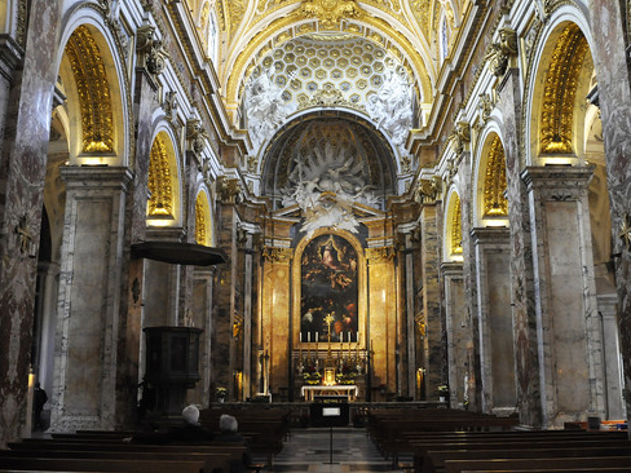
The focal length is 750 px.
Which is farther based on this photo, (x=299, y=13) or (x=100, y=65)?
(x=299, y=13)

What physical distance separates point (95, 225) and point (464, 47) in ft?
33.1

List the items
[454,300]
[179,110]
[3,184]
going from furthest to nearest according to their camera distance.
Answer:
[454,300], [179,110], [3,184]

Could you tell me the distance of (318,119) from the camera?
30.9 m

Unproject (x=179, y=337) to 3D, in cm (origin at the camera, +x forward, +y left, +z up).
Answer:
(1359, 245, -182)

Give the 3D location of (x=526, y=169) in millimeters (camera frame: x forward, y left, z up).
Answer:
(12458, -3540, 1115)

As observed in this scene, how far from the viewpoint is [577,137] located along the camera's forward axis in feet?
41.3

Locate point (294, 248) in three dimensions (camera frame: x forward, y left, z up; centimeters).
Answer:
(3110, 88, -51)

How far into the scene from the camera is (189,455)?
20.3 ft

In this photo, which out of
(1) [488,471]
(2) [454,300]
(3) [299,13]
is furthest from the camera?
(3) [299,13]

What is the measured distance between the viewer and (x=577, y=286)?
1214 centimetres

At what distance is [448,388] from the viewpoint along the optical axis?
2155 cm

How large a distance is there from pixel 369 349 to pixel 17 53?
22.9 m

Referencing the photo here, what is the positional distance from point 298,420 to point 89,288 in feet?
36.7

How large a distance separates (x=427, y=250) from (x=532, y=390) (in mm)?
12066

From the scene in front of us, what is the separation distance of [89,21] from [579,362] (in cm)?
926

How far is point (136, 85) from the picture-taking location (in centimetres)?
1361

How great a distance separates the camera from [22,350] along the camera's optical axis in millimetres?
8460

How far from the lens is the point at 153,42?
14.1 m

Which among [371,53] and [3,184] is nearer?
[3,184]

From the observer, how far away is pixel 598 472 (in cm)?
504

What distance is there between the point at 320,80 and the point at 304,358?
1120 centimetres

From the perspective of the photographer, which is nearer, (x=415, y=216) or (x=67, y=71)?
(x=67, y=71)
